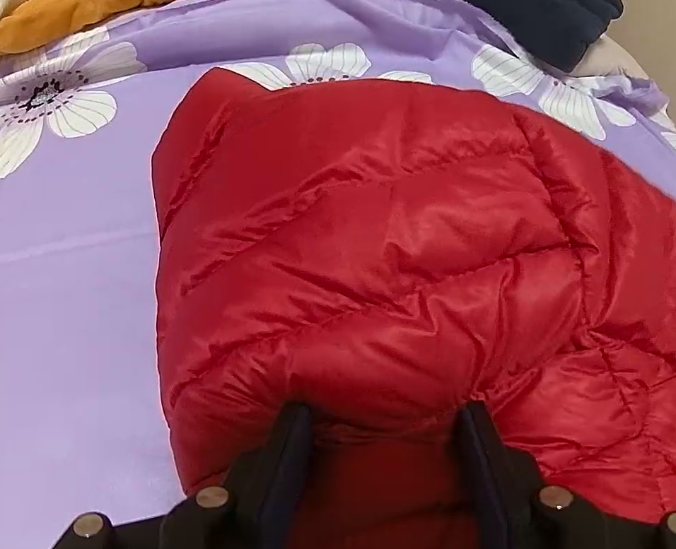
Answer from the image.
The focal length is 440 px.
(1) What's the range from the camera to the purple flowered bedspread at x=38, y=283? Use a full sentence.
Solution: The purple flowered bedspread at x=38, y=283 lies at roughly 25.3 cm from the camera.
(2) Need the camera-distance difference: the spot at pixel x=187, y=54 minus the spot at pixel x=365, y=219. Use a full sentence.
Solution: The front-to-back separation from the spot at pixel x=365, y=219 back to the spot at pixel x=187, y=54 is 30.0 cm.
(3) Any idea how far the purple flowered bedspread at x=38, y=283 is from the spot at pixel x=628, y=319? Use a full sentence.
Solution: The straight-line distance between the purple flowered bedspread at x=38, y=283 and the spot at pixel x=628, y=319 is 33.3 cm.
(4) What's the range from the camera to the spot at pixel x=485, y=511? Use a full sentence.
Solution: Seen from the camera, the spot at pixel x=485, y=511 lies at a depth of 7.3 cm.
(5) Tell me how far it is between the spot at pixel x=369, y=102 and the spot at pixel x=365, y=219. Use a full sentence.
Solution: The distance from the spot at pixel x=369, y=102 to the spot at pixel x=365, y=219 is 4.7 cm.
